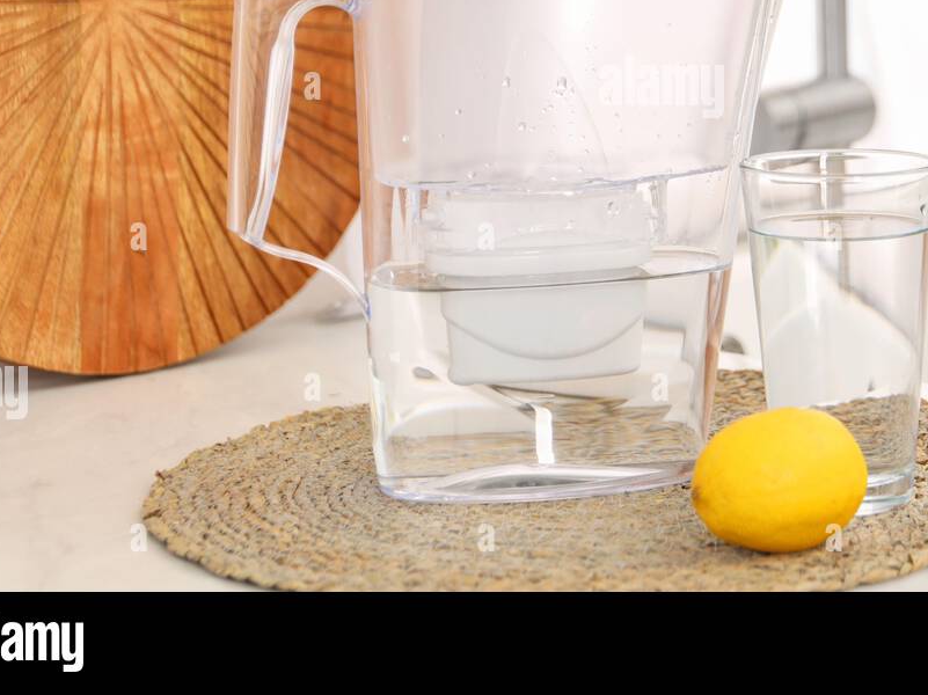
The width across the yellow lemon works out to 0.058 meters.
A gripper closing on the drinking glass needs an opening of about 0.074 meters.
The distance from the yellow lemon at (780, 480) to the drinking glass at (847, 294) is 0.110 meters.
